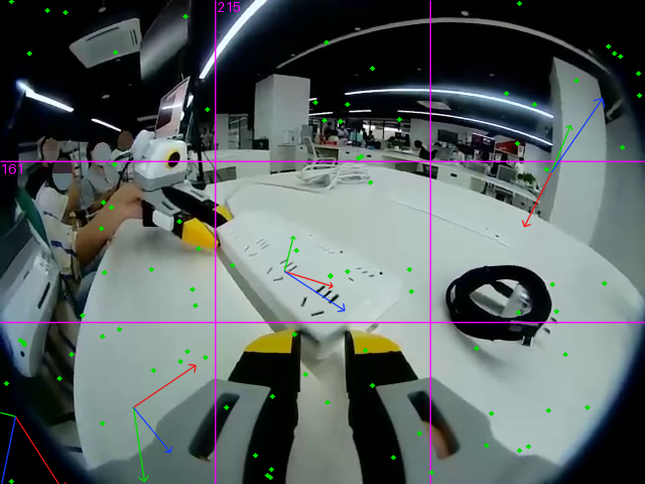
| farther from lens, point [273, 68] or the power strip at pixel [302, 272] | Point [273, 68]. |
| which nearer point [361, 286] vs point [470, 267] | Point [361, 286]. |
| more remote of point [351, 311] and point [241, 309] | Point [241, 309]. |
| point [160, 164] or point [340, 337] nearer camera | Point [340, 337]. |
